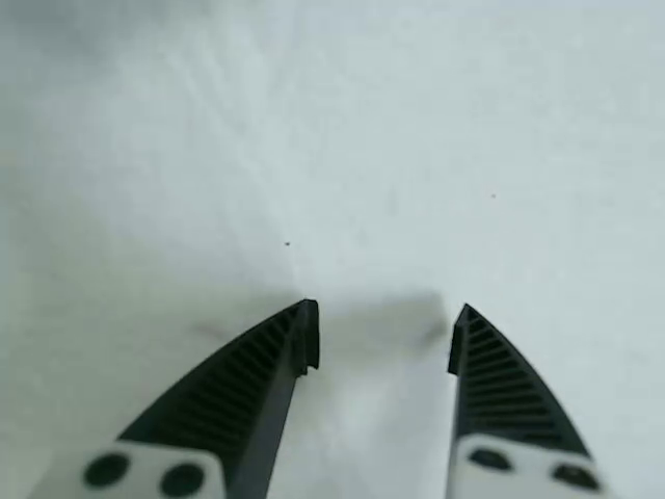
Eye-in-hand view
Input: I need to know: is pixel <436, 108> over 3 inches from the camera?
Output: Yep.
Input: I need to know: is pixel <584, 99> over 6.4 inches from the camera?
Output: Nope.
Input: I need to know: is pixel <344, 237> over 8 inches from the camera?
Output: Nope.
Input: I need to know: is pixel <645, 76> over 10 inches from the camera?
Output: Nope.
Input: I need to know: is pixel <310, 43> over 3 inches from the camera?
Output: Yep.
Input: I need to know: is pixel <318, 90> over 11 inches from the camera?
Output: Nope.
